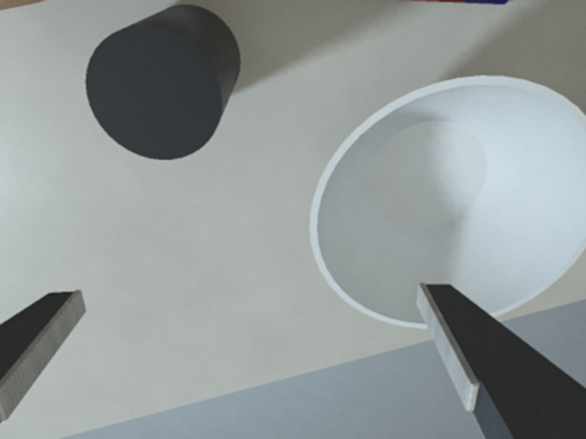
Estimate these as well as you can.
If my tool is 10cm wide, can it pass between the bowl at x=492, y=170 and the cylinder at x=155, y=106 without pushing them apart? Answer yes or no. No
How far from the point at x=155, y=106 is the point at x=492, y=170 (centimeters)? 18
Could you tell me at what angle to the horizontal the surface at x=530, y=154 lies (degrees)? 55
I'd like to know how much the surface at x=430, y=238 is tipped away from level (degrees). 52
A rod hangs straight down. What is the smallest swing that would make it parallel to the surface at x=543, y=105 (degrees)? 25
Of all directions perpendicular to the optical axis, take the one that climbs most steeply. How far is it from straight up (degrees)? 59
